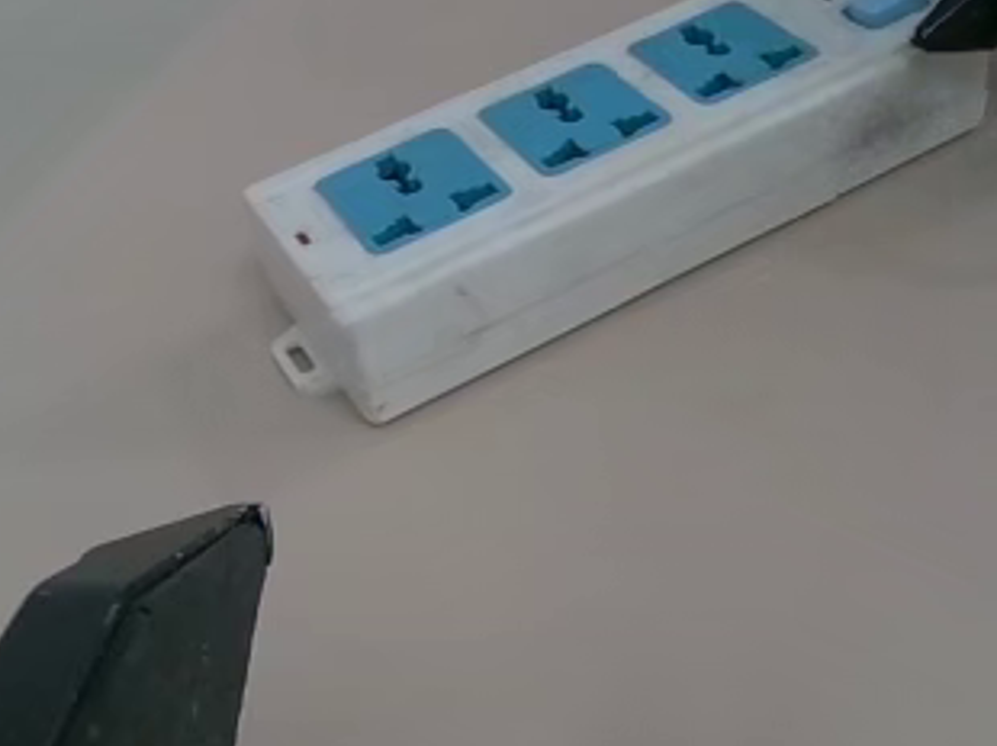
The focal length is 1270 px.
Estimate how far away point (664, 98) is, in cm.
28.5
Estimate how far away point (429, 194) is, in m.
0.27
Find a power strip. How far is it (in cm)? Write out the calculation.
Pixel: (525, 207)
Opposite edges: (289, 317), (912, 48)
Size in the image = sqrt((912 - 289)^2 + (317 - 48)^2) = 679 px
Physical size ≈ 15.3 cm
Distance = focal length * physical size / size in the image = 1270 * 15.3 / 679 = 28.6 cm
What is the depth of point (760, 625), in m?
0.23
